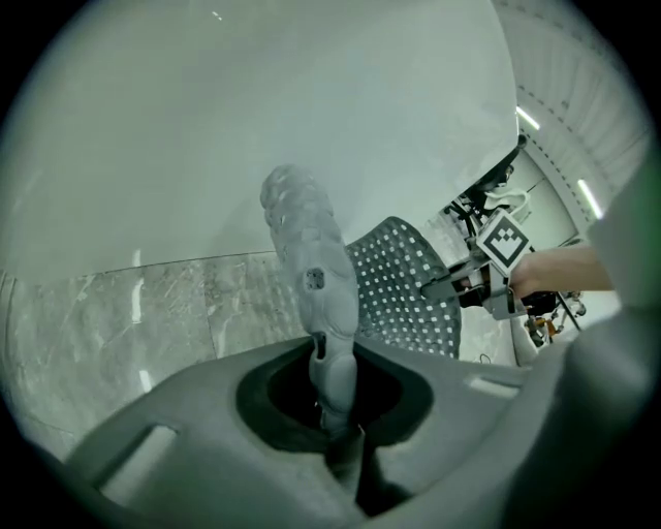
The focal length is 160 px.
**Question:** What's the 3D distance the spot at x=240, y=146 to the spot at x=270, y=141? Answer in a sentence.
**Answer:** The vector from the spot at x=240, y=146 to the spot at x=270, y=141 has a length of 0.038 m.

**Question:** What's the 3D distance the spot at x=359, y=218 to the spot at x=268, y=252? Answer in a sentence.
**Answer:** The vector from the spot at x=359, y=218 to the spot at x=268, y=252 has a length of 0.245 m.

**Question:** What's the 3D distance the spot at x=233, y=230 to the spot at x=296, y=327? Answer in a sentence.
**Answer:** The vector from the spot at x=233, y=230 to the spot at x=296, y=327 has a length of 0.226 m.

